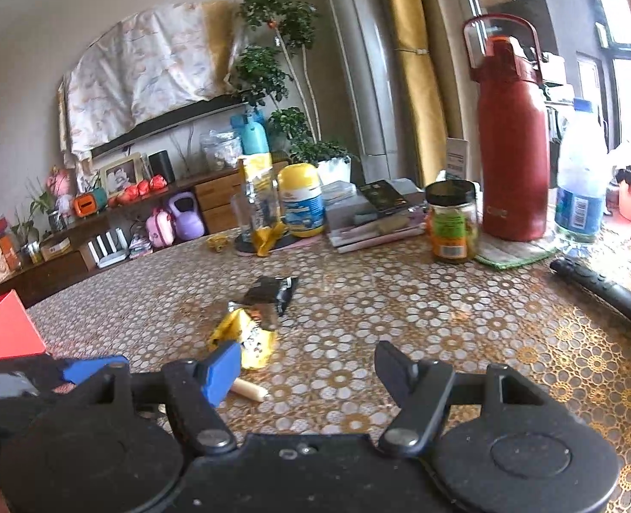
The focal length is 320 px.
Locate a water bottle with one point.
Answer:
(581, 186)

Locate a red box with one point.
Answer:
(4, 333)

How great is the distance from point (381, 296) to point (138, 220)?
1.792 meters

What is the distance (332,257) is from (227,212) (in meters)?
1.256

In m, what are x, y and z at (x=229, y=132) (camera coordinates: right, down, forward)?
(-0.434, -0.634, 1.498)

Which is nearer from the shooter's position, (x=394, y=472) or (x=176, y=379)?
(x=394, y=472)

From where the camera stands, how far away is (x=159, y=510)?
0.115ft

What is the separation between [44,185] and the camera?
5.137 ft

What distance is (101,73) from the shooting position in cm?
133.8

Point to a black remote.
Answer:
[602,295]

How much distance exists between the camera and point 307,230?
1.569 ft

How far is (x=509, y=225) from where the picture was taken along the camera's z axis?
13.61 inches

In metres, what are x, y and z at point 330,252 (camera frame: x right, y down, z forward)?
(0.020, -0.006, 0.434)

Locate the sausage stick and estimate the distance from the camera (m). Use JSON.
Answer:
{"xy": [250, 390], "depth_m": 0.223}

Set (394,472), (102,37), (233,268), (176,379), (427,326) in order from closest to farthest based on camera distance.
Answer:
(394,472) < (176,379) < (427,326) < (233,268) < (102,37)

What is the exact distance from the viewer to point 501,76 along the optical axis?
283 mm

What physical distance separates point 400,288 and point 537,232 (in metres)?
0.206

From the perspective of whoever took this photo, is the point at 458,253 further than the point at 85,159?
No

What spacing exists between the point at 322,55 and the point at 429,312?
1.638 metres

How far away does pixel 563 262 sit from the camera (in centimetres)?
26.9

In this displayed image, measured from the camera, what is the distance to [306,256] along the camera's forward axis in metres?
0.438

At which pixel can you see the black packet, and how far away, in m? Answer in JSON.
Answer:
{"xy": [273, 293], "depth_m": 0.315}

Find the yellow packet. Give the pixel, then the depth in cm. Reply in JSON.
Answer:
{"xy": [247, 333], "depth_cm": 25.5}
